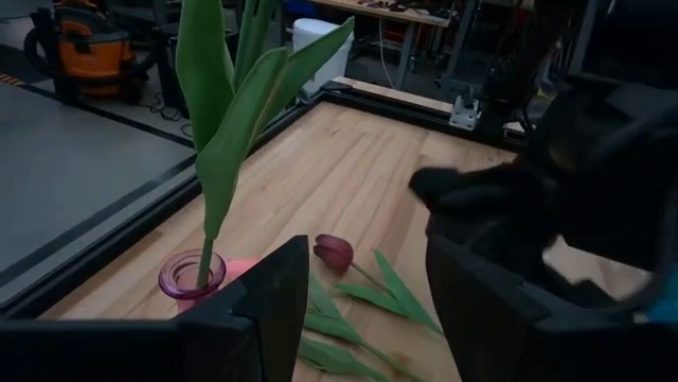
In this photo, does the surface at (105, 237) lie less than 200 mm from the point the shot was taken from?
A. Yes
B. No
B
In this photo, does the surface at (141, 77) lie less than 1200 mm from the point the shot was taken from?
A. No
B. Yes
A
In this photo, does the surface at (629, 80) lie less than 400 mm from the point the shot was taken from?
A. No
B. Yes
B
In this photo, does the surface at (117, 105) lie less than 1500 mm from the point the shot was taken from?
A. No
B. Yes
A
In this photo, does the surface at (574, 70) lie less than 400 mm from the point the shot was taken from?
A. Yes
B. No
A
